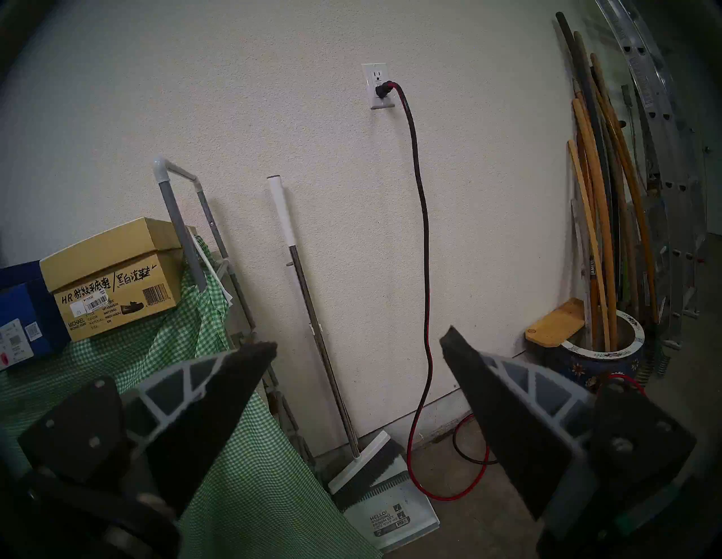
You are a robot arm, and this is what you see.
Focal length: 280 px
Prompt: Quick one: depth of the point at 589,326?
Response: 0.991 m

Prompt: Give the 3D distance separating the point at 218,321 and the point at 123,275.
Response: 0.125 m

Prompt: Estimate the distance from the camera to the point at 475,133.
Response: 0.765 m

Prompt: What's the camera depth reading for the point at 234,130?
Response: 0.566 m

Prompt: Work out which of the point at 218,321 and the point at 424,281 is closer to the camera.
Response: The point at 218,321

Prompt: What is the true 3D distance from the point at 275,529 to the point at 475,133?
Response: 1.029 m

Prompt: Which one is closer to the lens, the point at 123,275 or the point at 275,529, in this image?
Response: The point at 123,275

